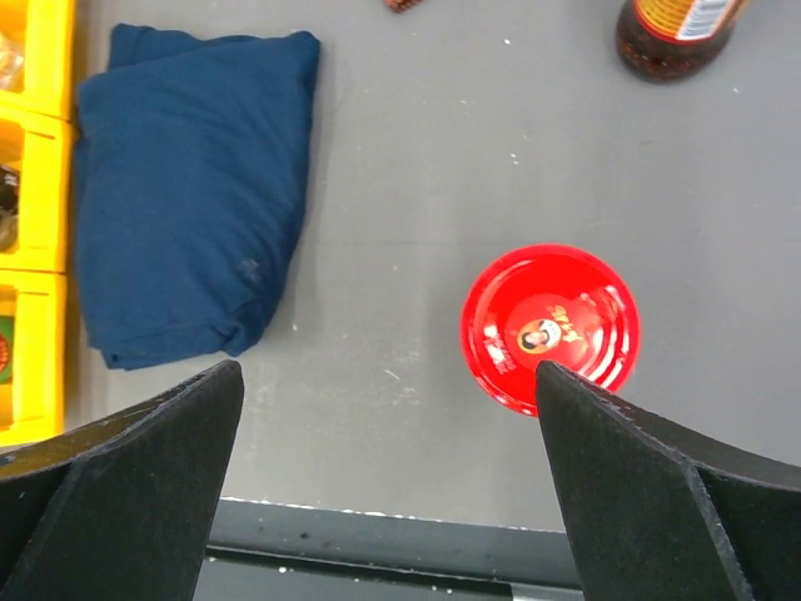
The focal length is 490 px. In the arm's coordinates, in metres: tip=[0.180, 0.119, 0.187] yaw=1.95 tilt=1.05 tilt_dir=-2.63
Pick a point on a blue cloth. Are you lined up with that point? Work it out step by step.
Blue cloth: pixel (190, 159)
Where the gripper would land if lowered straight down: (451, 380)
Error right in the image ≈ -0.171 m
Error up in the image ≈ 0.148 m
Image right, in the arm's axes = (cos(yaw), sin(yaw)) = (cos(1.95), sin(1.95)) = (-0.370, 0.929)
Image up, in the arm's axes = (-sin(yaw), cos(yaw)) = (-0.929, -0.370)
Move = error right · image right + error up · image up = -0.171 · (-0.370, 0.929) + 0.148 · (-0.929, -0.370) = (-0.074, -0.214) m
Goal = tip + move = (0.180, 0.119) + (-0.074, -0.214) = (0.106, -0.095) m
Distance to move = √((-0.074)² + (-0.214)²) = 0.226 m
Lined up (within 0.02 m)? 0.226 ≥ 0.02, so no
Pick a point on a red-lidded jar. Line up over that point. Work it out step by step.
Red-lidded jar: pixel (668, 38)
Where the gripper would land if lowered straight down: (451, 380)
Error right in the image ≈ 0.132 m
Error up in the image ≈ 0.191 m
Image right, in the arm's axes = (cos(yaw), sin(yaw)) = (cos(1.95), sin(1.95)) = (-0.370, 0.929)
Image up, in the arm's axes = (-sin(yaw), cos(yaw)) = (-0.929, -0.370)
Move = error right · image right + error up · image up = 0.132 · (-0.370, 0.929) + 0.191 · (-0.929, -0.370) = (-0.226, 0.052) m
Goal = tip + move = (0.180, 0.119) + (-0.226, 0.052) = (-0.046, 0.171) m
Distance to move = √((-0.226)² + 0.052²) = 0.232 m
Lined up already (within 0.02 m)? 0.232 ≥ 0.02, so no
